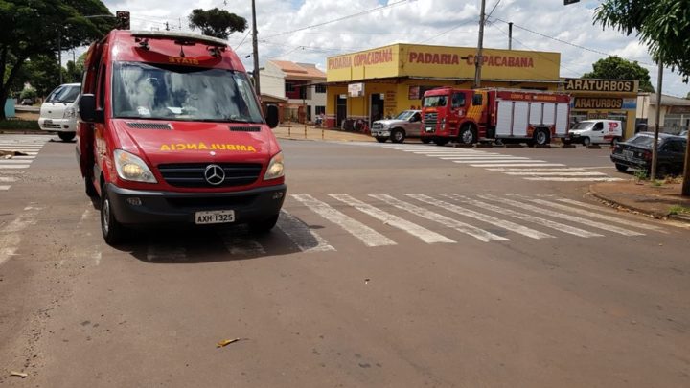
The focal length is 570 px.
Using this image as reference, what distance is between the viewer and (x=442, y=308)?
16.2ft

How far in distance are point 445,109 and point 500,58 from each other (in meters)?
14.9

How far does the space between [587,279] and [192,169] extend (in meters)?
4.36

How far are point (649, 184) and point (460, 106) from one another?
14.7 m

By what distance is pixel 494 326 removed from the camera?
456 centimetres

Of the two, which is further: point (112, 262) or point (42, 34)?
point (42, 34)

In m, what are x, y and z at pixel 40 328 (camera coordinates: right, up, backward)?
(-2.28, -1.01, -4.30)

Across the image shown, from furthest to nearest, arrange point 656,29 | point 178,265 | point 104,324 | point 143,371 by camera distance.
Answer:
point 656,29 → point 178,265 → point 104,324 → point 143,371

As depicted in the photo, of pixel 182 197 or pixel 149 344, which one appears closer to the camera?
pixel 149 344

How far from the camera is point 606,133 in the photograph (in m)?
37.2

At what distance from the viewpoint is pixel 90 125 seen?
8.66 metres

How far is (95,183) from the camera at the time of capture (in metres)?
8.40

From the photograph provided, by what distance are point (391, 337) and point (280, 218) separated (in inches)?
184

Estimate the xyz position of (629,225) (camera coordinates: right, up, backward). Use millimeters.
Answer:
(4759, -530, -9586)

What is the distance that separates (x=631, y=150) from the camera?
18.9 m

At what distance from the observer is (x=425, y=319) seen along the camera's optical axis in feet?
15.3

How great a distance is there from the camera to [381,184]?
1381 cm

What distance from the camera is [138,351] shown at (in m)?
3.93

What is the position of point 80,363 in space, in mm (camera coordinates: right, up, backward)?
(-1721, -1105, -3730)

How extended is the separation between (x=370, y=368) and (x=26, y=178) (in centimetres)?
1074

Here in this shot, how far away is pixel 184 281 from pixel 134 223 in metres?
1.09

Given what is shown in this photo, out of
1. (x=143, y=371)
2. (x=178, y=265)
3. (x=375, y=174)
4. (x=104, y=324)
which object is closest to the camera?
(x=143, y=371)

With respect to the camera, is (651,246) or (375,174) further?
(375,174)
